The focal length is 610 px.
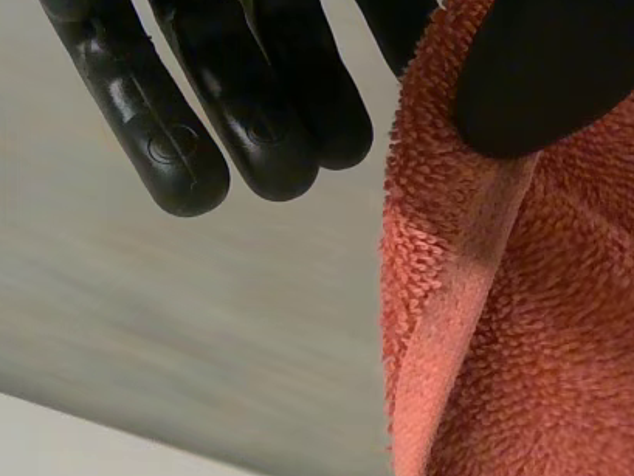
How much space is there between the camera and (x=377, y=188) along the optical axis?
61.5 centimetres

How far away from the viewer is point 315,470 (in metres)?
0.651

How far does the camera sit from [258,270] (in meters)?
0.612

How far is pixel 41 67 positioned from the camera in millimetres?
561

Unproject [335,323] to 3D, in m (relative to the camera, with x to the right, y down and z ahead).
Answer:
(0.020, 0.087, 0.630)

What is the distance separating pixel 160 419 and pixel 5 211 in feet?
0.821

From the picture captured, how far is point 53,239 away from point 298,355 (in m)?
0.263

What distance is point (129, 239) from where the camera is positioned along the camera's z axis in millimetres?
594

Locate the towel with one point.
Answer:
[625,372]

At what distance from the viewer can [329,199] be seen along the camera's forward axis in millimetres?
609

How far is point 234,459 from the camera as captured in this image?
637mm

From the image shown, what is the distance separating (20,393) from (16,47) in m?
0.328

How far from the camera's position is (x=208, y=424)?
63.1 centimetres

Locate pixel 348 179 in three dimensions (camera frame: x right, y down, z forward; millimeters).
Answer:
(32, -59, 608)

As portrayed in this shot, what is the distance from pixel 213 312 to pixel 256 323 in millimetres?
44
